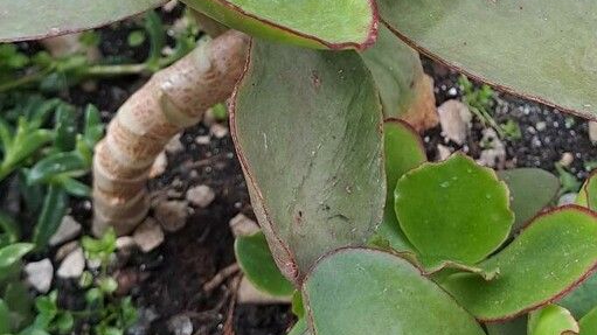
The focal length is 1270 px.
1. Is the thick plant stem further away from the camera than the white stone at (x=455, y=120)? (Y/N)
N
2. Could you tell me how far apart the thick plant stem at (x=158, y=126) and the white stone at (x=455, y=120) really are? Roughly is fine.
206 mm
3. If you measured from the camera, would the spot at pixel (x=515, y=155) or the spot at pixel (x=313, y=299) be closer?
The spot at pixel (x=313, y=299)
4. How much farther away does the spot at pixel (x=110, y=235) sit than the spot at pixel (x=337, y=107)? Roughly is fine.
156 mm
